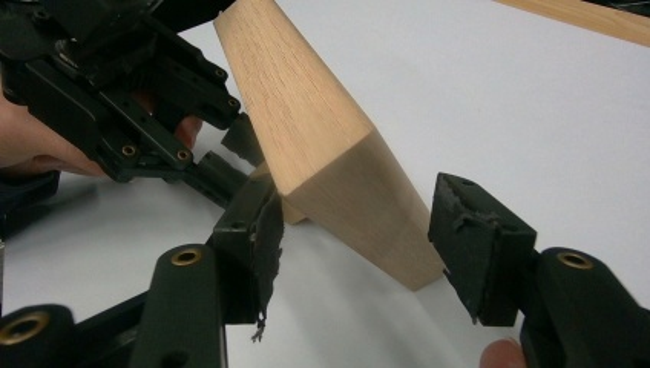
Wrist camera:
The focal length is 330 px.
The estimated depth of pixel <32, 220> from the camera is 24.4cm.
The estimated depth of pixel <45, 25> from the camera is 14.3cm.
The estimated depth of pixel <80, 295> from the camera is 19.9cm.
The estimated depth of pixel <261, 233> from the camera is 7.5cm.
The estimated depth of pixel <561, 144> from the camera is 22.5cm.
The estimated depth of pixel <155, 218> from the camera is 23.0cm.
